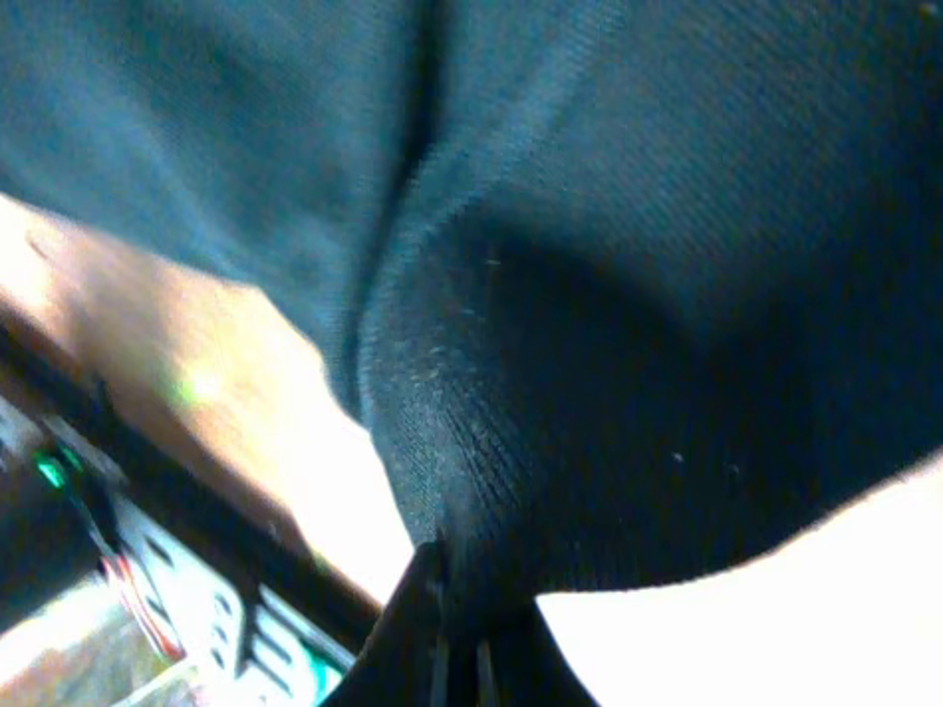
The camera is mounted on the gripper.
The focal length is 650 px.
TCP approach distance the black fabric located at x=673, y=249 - 0.054 metres
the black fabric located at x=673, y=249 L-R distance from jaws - 0.042 metres right
